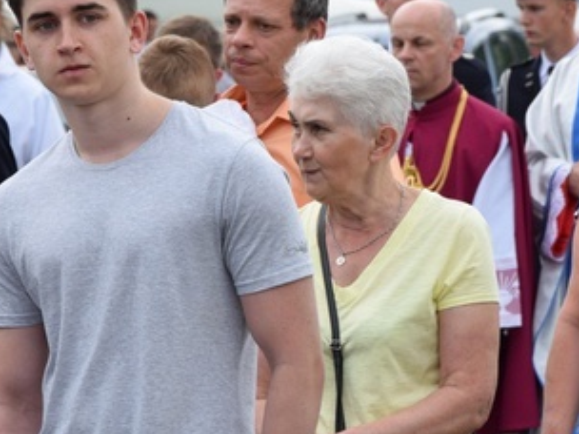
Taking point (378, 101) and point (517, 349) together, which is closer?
point (378, 101)

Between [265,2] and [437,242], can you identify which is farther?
[265,2]

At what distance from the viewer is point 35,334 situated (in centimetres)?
465

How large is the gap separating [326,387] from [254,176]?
0.94 m

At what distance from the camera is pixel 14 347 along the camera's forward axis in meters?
4.65

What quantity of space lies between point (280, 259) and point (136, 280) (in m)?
0.26

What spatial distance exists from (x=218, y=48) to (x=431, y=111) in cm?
111

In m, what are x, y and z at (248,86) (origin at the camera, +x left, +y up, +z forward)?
(0.11, 0.35, 6.74)

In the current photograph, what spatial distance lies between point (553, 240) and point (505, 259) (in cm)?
62

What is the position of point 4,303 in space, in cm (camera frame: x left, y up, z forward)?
(52, -16, 464)

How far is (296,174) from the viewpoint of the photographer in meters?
6.62

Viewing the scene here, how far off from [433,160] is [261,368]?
353 cm

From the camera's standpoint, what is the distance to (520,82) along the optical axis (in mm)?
11509

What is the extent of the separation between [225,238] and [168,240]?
11 cm

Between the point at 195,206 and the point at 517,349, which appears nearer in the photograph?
the point at 195,206

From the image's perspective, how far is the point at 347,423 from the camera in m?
5.24

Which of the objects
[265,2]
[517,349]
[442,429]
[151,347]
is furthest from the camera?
[517,349]

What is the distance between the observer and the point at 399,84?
5.27m

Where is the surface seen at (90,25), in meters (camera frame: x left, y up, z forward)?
(0.36, 0.34, 4.54)

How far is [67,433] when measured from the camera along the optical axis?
4.44 metres

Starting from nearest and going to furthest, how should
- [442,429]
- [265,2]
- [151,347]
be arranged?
1. [151,347]
2. [442,429]
3. [265,2]

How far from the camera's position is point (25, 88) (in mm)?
9851

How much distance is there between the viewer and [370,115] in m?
5.24
